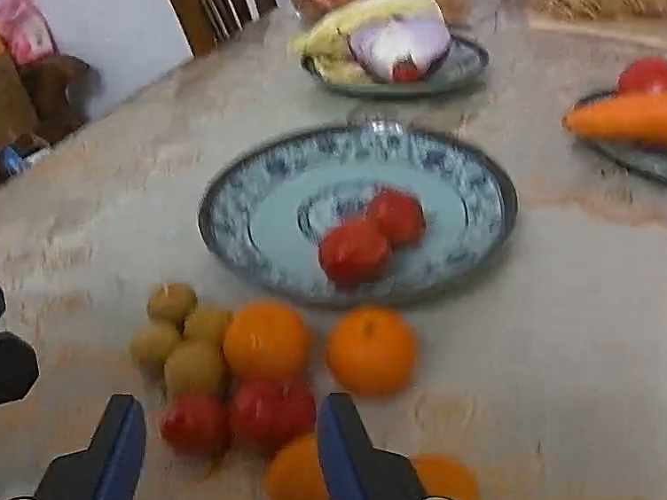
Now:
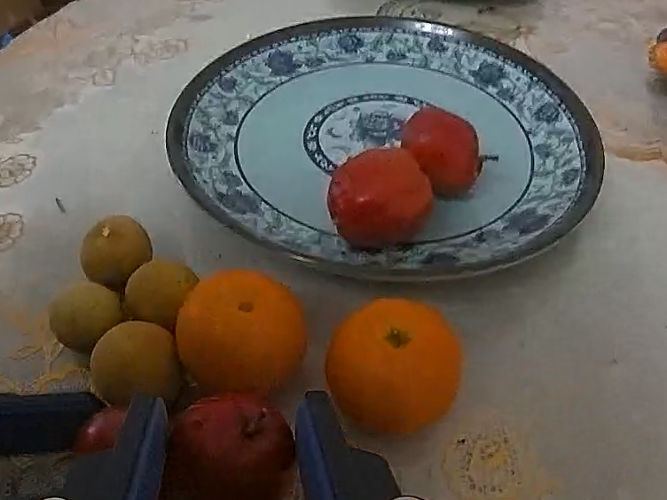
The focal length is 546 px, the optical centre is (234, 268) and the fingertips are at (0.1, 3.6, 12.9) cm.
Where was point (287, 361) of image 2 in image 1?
[299, 356]
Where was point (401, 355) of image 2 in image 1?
[372, 340]
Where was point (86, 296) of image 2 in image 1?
[156, 331]
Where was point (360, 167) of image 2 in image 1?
[338, 236]
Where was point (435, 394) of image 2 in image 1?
[397, 364]
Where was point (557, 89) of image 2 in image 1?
[485, 162]
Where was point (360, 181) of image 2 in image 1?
[339, 244]
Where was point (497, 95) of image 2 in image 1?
[439, 172]
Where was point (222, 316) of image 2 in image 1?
[254, 330]
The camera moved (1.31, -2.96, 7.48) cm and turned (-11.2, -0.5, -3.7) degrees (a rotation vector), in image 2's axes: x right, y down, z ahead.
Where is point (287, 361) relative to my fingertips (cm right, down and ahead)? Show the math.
Same point in image 1: (299, 356)
Lens distortion: small
Without the rotation = (299, 356) rotated by (11.2, 0.5, 3.7) degrees = (301, 253)
Parallax in y = 253 - 361 = -108 px
Pixels from centre = 253 - 268 = -15 px
Depth = (focal length * move down - pixels from centre * move ahead) / parallax = (546 * (-2.96) - (-15) * 7.48) / (-108) = (-1616.16 - (-112.2)) / (-108) = -1503.96 / (-108) = 13.9 cm
Right of the camera = (x - centre x) * depth / focal length = (287 - 234) * 13.9 / 546 = 1.3 cm
Down from the camera = (y - centre y) * depth / focal length = (361 - 268) * 13.9 / 546 = 2.4 cm
From the fingertips = (right, down, depth) - fingertips = (1.3, 2.4, 13.9) - (0.1, 3.6, 12.9) = (1.2, -1.2, 1.0) cm
Between the fingers? maybe
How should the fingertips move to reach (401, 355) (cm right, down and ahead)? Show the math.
Same point in image 1: (372, 340)
Lens distortion: small
Without the rotation = (372, 340) rotated by (11.2, 0.5, 3.7) degrees = (374, 242)
Parallax in y = 242 - 355 = -113 px
Pixels from centre = 242 - 268 = -26 px
Depth = (focal length * move down - pixels from centre * move ahead) / parallax = (546 * (-2.96) - (-26) * 7.48) / (-113) = (-1616.16 - (-194.48)) / (-113) = -1421.68 / (-113) = 12.6 cm
Right of the camera: about 4.1 cm
Down from the camera: about 2.1 cm
From the fingertips = (right, down, depth) - fingertips = (4.1, 2.1, 12.6) - (0.1, 3.6, 12.9) = (4.0, -1.5, -0.3) cm
Between the fingers? maybe
